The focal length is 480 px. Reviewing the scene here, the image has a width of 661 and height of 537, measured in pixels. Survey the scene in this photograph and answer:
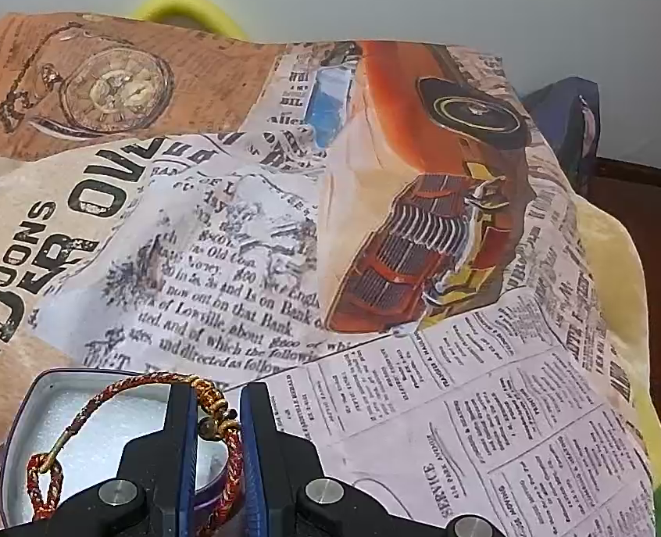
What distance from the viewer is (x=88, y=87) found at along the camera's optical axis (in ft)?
1.561

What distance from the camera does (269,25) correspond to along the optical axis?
122.5 cm

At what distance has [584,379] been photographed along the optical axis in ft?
0.810

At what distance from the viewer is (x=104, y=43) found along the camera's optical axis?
504 millimetres

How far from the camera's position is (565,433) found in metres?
0.216

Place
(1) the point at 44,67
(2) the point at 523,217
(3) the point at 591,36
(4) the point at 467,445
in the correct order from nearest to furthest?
(4) the point at 467,445 → (2) the point at 523,217 → (1) the point at 44,67 → (3) the point at 591,36

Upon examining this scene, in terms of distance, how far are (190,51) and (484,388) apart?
1.926 ft

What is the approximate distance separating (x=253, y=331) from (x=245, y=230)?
69 millimetres

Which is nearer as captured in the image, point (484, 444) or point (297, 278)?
point (484, 444)

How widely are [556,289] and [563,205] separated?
123 millimetres

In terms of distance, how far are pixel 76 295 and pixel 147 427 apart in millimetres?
92

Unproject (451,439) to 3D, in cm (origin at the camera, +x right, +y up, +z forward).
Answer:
(6.0, -7.8, 21.2)

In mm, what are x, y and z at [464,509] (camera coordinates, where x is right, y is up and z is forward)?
(64, -101, 186)

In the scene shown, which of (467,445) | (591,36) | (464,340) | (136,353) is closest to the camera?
(467,445)

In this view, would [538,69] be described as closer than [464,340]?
No

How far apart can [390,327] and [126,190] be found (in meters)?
0.193

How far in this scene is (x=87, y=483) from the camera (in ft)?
0.532

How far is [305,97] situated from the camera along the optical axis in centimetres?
60.5

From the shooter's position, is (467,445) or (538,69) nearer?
(467,445)

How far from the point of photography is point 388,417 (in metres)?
0.221

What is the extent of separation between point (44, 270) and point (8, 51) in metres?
0.442

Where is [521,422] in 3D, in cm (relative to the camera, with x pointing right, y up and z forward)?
(9.9, -7.3, 22.0)

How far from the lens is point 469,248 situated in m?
0.333
